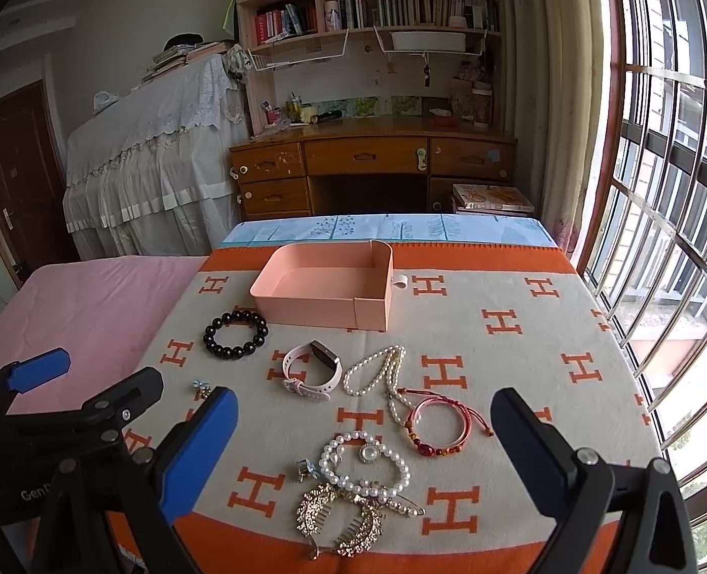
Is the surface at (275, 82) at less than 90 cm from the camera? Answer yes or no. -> no
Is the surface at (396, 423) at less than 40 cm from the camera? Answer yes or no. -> yes
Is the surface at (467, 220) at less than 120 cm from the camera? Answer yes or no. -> yes
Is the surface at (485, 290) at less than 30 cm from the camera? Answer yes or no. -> no
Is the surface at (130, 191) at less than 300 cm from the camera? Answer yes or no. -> yes
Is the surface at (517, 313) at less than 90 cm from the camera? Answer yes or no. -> yes
